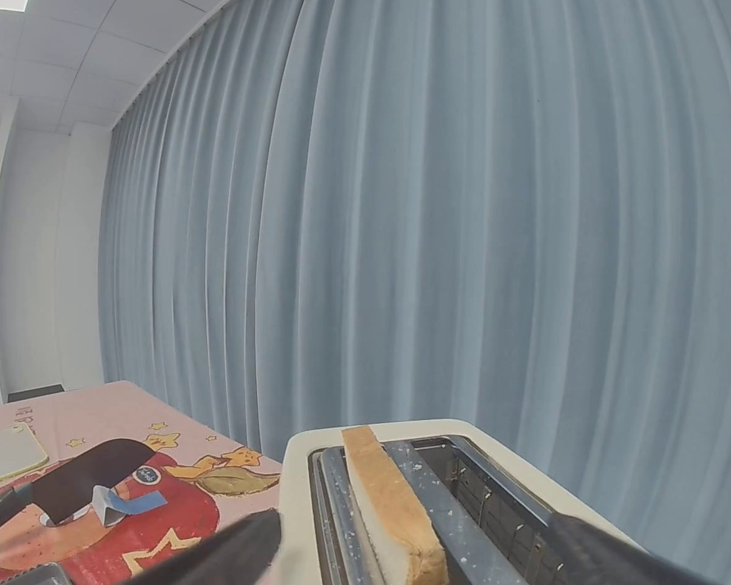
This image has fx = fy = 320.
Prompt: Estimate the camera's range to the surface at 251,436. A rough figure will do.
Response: The camera is 127 centimetres from the surface at 251,436.

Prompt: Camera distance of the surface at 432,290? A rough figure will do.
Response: That's 83 centimetres.

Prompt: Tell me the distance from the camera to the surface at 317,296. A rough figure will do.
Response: Approximately 109 centimetres.

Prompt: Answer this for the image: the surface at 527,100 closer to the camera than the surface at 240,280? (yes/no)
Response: yes

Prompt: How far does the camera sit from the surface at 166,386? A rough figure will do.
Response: Close to 186 centimetres.

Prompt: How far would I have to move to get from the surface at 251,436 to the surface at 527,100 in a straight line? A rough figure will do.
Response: About 152 centimetres apart.

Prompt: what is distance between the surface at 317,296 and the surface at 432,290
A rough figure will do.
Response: My estimate is 42 centimetres.

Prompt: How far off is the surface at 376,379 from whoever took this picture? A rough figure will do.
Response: About 94 centimetres.

